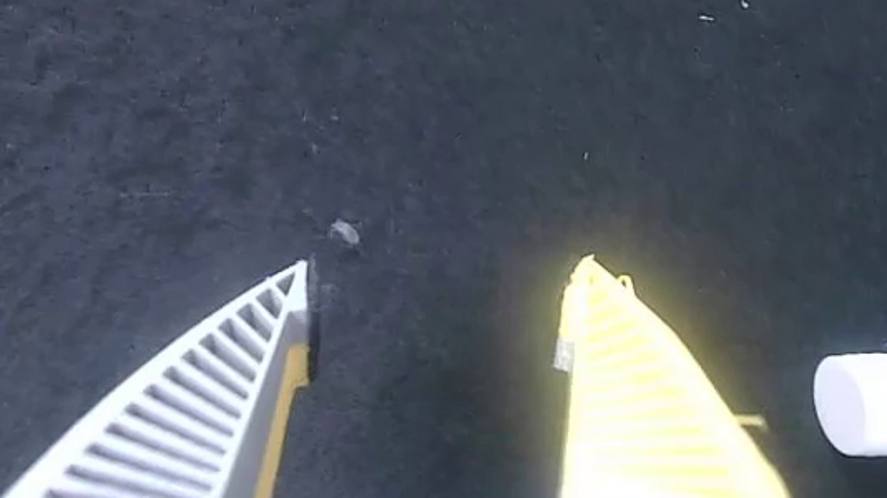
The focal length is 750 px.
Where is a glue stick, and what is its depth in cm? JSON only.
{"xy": [879, 400], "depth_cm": 14.7}
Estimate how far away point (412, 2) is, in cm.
21.6
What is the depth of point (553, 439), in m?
0.160
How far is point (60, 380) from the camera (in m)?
0.167
